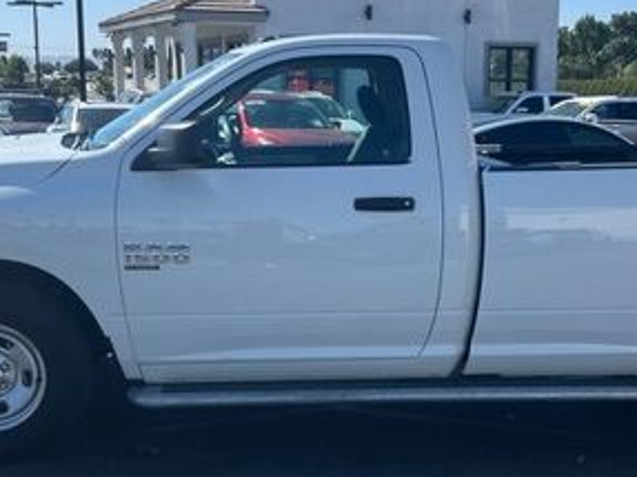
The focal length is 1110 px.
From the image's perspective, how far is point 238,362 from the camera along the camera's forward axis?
17.1ft

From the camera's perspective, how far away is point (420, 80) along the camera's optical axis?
17.1 ft

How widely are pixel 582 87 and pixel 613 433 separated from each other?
149 feet

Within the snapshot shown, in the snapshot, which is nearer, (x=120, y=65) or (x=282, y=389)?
(x=282, y=389)

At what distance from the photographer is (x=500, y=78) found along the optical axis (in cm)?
3224

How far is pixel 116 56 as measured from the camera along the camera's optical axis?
128ft

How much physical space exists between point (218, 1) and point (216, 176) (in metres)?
25.1

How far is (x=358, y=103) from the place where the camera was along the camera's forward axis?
5273mm

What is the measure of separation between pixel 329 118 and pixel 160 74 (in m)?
29.1

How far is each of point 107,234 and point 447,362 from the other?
169 cm

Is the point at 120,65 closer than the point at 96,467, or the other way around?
the point at 96,467

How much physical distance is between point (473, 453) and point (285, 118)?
192 cm

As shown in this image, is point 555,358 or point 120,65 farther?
point 120,65

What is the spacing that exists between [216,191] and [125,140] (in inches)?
19.4

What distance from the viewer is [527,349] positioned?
17.3 ft

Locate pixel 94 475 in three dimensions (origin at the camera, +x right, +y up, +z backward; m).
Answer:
(-1.05, -1.12, -5.24)

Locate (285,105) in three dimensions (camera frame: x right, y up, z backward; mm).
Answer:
(-157, 639, -5384)

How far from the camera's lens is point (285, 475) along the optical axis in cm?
524

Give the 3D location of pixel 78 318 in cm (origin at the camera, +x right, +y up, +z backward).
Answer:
(-112, -38, -526)

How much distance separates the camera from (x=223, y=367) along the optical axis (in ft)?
17.1

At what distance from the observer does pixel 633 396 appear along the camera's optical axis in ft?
17.0
